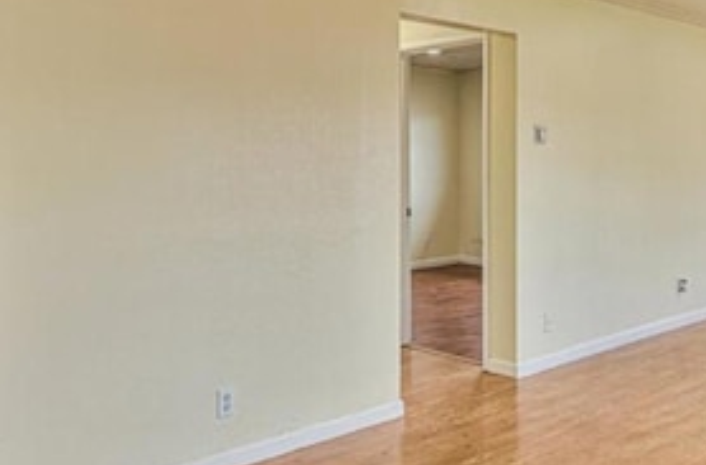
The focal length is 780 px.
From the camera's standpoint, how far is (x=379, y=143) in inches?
157

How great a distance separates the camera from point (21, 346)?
2933 mm

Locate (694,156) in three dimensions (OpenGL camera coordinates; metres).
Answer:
(2.76, 0.62, -6.13)

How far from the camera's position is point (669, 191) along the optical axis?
5902mm

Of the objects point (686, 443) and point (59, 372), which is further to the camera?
point (686, 443)

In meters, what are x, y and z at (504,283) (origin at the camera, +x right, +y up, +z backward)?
(0.95, -0.30, -4.90)

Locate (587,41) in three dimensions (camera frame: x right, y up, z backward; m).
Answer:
(1.59, 1.29, -5.11)

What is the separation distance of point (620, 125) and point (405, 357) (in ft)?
7.30

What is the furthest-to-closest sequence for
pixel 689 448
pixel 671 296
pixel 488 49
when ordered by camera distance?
pixel 671 296 → pixel 488 49 → pixel 689 448

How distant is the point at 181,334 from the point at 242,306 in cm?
30

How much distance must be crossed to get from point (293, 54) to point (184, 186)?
81 centimetres

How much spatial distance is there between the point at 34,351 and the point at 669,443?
2850 mm

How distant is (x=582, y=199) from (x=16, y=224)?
3600 millimetres

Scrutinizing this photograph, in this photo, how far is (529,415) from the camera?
4215 millimetres

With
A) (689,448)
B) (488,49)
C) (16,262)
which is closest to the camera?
(16,262)

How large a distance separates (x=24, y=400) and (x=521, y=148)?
3.06 meters

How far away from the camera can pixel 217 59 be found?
131 inches

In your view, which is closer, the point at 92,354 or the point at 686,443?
the point at 92,354

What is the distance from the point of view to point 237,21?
3.37 metres

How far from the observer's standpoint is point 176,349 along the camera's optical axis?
3331mm

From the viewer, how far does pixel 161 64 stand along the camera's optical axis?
125 inches

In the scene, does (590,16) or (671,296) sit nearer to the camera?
(590,16)

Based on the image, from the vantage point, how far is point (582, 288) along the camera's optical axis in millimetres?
5274
